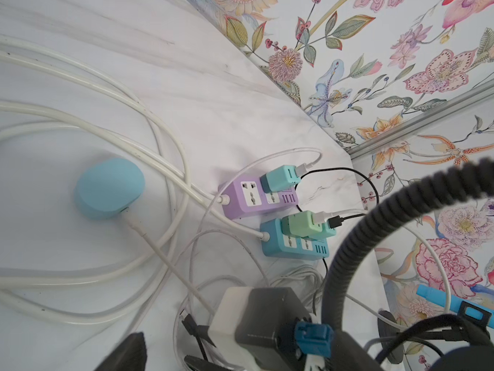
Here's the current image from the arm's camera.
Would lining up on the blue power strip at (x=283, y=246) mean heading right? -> yep
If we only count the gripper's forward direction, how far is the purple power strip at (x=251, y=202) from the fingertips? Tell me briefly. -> Roughly 24 cm ahead of the tips.
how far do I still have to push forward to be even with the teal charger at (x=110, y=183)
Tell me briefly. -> 13 cm along the approach axis.
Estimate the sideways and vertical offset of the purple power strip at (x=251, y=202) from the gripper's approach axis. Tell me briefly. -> Move the gripper 2 cm right and 6 cm down.
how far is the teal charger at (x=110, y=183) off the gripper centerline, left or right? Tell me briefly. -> I'd say 11 cm left.
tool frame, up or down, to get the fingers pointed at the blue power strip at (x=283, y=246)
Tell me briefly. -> Move down.
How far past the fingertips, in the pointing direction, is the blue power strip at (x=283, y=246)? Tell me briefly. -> Something like 23 cm.
